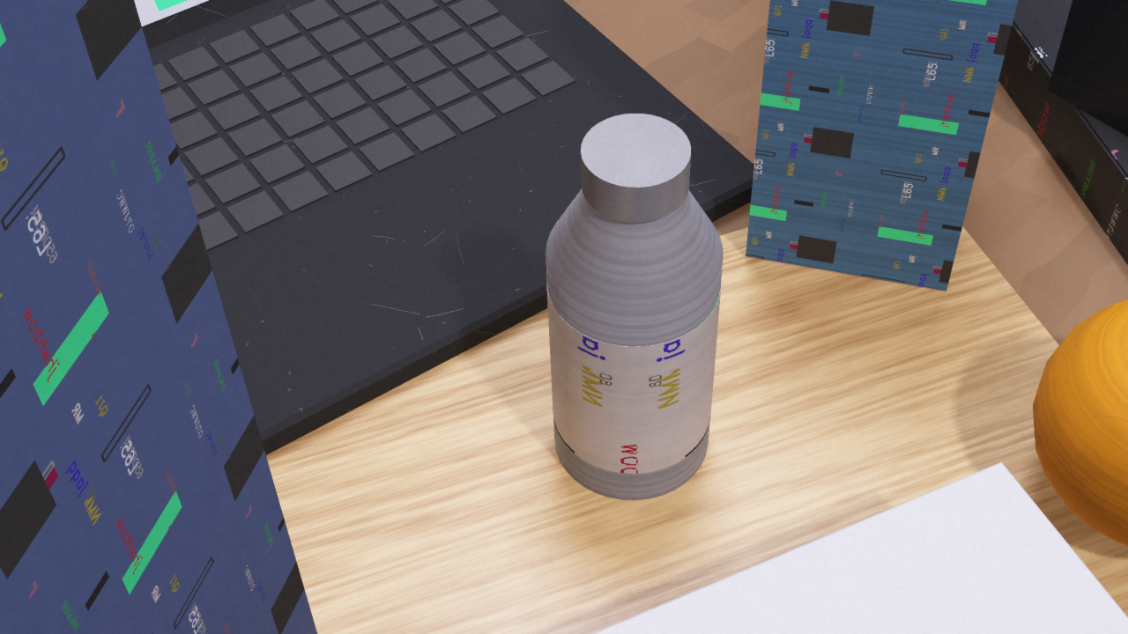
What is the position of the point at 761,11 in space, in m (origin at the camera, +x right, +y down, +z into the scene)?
(0.087, -0.134, 0.658)

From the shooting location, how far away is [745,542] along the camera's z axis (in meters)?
0.474

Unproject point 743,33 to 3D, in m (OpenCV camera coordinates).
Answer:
(0.078, -0.123, 0.648)

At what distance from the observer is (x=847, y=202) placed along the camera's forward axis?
524 millimetres

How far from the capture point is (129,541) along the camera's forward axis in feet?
0.975

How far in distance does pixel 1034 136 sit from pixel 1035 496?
17.8 centimetres

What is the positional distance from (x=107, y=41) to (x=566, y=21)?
0.402 m

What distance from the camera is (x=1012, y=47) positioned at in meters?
0.605

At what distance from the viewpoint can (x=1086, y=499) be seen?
442 millimetres

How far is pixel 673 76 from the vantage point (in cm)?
63.0

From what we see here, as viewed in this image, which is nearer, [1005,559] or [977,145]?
[1005,559]

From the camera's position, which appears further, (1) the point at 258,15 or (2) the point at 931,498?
(1) the point at 258,15

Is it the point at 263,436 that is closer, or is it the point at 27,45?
the point at 27,45

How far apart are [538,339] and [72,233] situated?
29.0 cm

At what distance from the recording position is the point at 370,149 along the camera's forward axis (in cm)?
58.4

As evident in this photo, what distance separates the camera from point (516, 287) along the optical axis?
0.535 metres

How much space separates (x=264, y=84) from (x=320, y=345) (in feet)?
0.483
